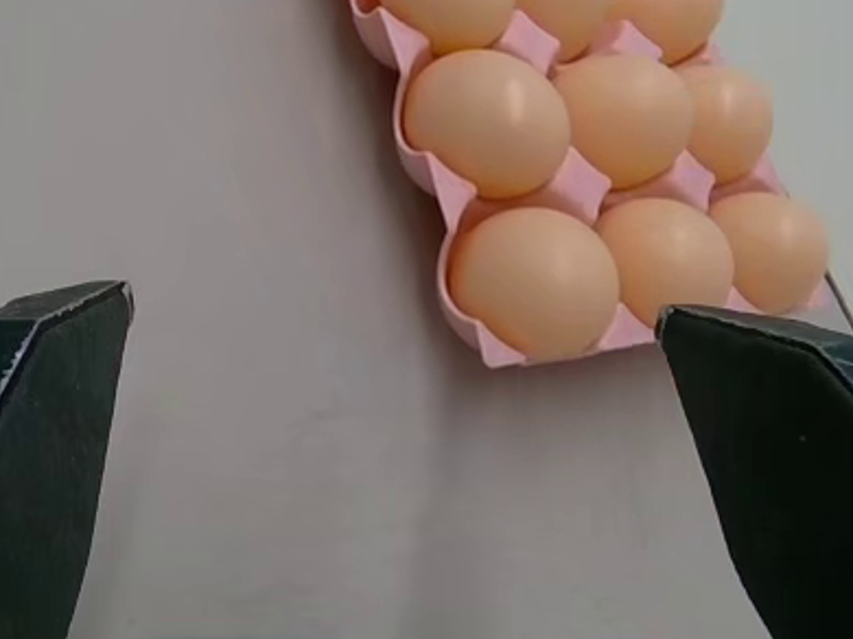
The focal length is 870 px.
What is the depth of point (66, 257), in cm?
19.1
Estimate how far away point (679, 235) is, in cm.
23.4
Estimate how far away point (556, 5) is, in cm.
25.8
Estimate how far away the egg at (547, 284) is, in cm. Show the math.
Actual size ≈ 4.0 cm
Endpoints: (472, 229), (604, 327)
Apparent size = sqrt((604 - 472)^2 + (327 - 229)^2) = 164 px
Depth = focal length * actual size / apparent size = 870 * 4.0 / 164 = 21.2 cm
